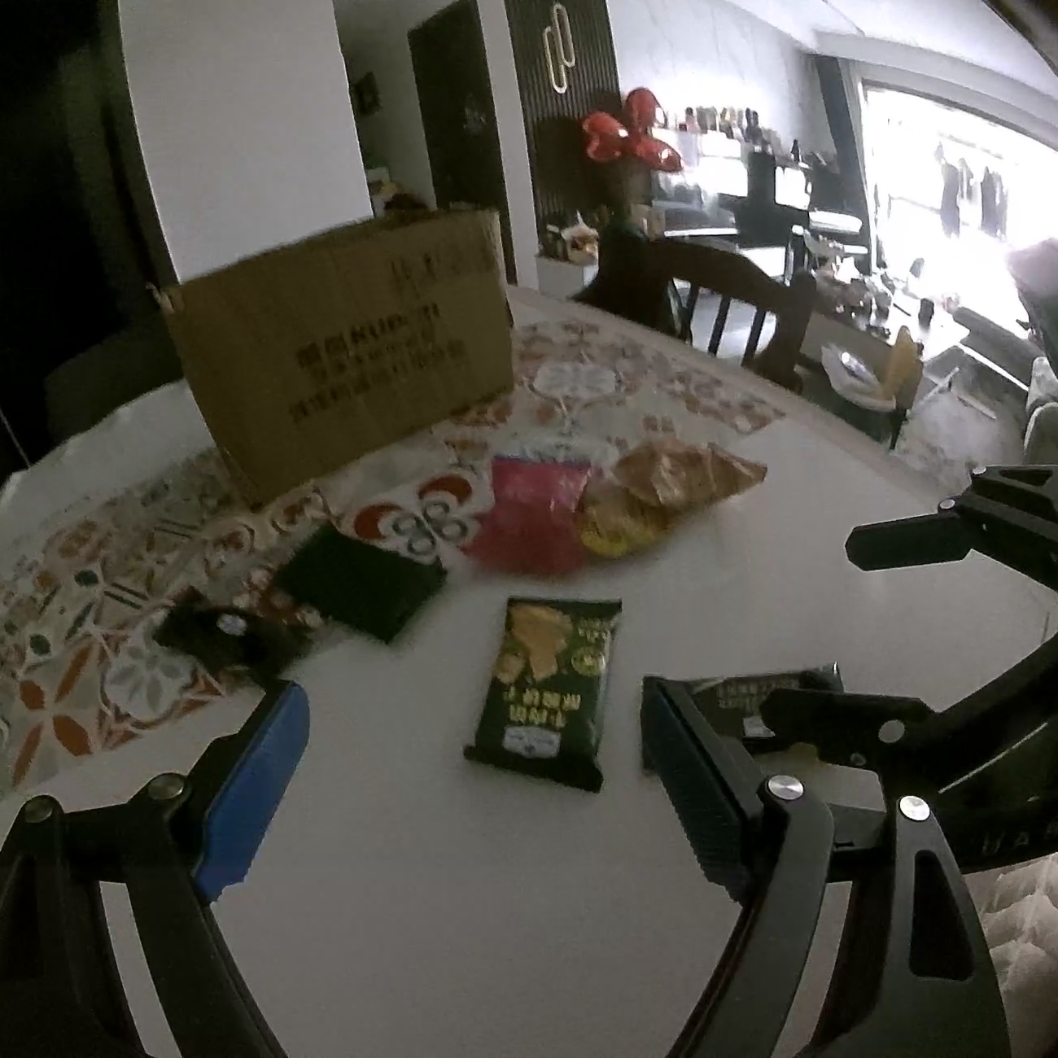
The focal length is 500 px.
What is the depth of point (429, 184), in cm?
280.9
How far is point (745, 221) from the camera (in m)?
2.588
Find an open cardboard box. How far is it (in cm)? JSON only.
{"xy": [343, 359], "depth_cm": 29.4}
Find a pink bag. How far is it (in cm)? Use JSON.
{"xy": [535, 509], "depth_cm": 24.7}
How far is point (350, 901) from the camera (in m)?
0.144
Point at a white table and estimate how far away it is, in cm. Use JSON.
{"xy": [400, 896], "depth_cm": 14.4}
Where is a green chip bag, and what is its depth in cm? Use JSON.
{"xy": [551, 684], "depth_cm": 18.9}
